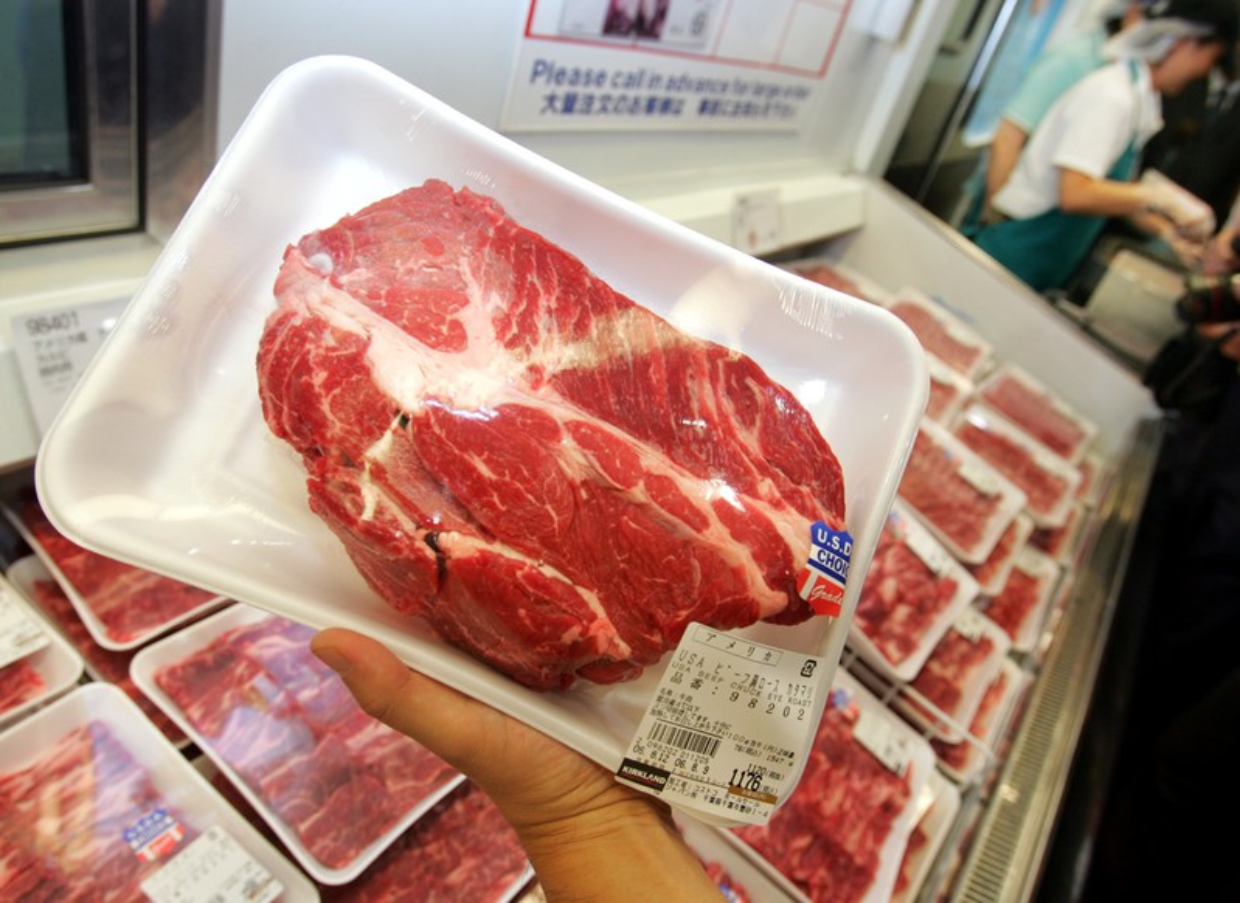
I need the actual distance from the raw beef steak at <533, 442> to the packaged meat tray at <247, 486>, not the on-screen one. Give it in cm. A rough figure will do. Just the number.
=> 12
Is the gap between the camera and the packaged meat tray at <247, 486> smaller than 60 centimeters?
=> yep
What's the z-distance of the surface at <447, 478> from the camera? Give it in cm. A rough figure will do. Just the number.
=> 38
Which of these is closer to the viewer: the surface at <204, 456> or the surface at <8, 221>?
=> surface at <204, 456>
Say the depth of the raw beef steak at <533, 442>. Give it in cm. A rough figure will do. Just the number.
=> 39
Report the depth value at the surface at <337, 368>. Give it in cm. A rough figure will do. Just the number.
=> 38
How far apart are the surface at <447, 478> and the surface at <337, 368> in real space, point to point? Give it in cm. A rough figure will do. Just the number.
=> 6
